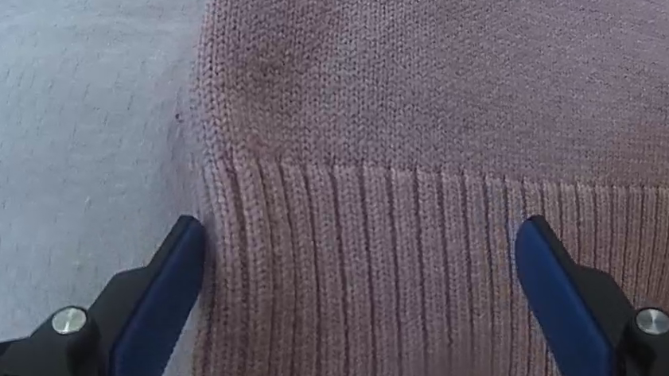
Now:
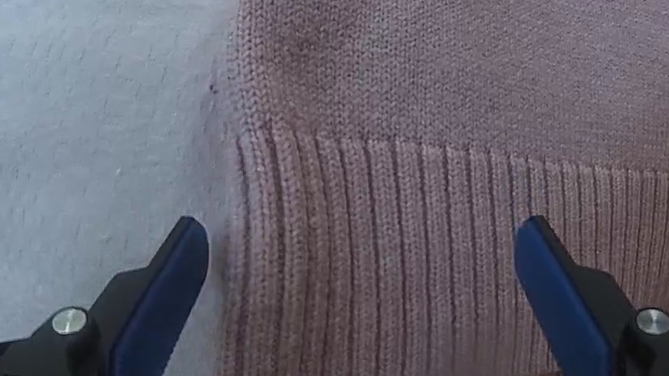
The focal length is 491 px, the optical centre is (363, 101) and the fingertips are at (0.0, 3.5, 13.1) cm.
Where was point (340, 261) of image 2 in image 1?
[305, 289]
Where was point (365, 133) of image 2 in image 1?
[331, 158]
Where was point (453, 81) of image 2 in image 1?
[425, 102]
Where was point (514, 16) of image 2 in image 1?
[490, 31]
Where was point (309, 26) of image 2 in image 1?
[274, 50]
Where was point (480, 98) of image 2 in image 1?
[454, 118]
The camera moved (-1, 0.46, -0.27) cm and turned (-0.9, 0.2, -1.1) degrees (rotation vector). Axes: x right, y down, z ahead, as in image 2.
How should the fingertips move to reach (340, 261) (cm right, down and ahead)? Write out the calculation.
In image 1: (305, 289)
Lens distortion: small
With the camera's turn undone = (305, 289) rotated by (0.9, -0.2, 1.1) degrees = (300, 279)
Disparity in x = 300 - 340 = -40 px
Pixels from centre = 300 - 363 = -63 px
Depth = (focal length * move right - pixels from centre * move ahead) / disparity = (491 * (-1) - (-63) * (-0.27)) / (-40) = (-491 - 17.01) / (-40) = -508.01 / (-40) = 12.7 cm
Right of the camera ~ -0.6 cm
Down from the camera ~ 4.3 cm
Offset = (right, down, depth) - fingertips = (-0.6, 4.3, 12.7) - (0.0, 3.5, 13.1) = (-0.6, 0.8, -0.4) cm
Between the fingers? yes
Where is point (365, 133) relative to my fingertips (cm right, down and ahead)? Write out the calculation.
In image 1: (331, 158)
Lens distortion: small
With the camera's turn undone = (331, 158) rotated by (0.9, -0.2, 1.1) degrees = (328, 150)
Disparity in x = 328 - 365 = -37 px
Pixels from centre = 328 - 363 = -35 px
Depth = (focal length * move right - pixels from centre * move ahead) / disparity = (491 * (-1) - (-35) * (-0.27)) / (-37) = (-491 - 9.45) / (-37) = -500.45 / (-37) = 13.5 cm
Right of the camera = (x - centre x) * depth / focal length = (365 - 363) * 13.5 / 491 = 0.1 cm
Down from the camera = (y - centre y) * depth / focal length = (133 - 101) * 13.5 / 491 = 0.9 cm
Offset = (right, down, depth) - fingertips = (0.1, 0.9, 13.5) - (0.0, 3.5, 13.1) = (0.1, -2.6, 0.4) cm
Between the fingers? no
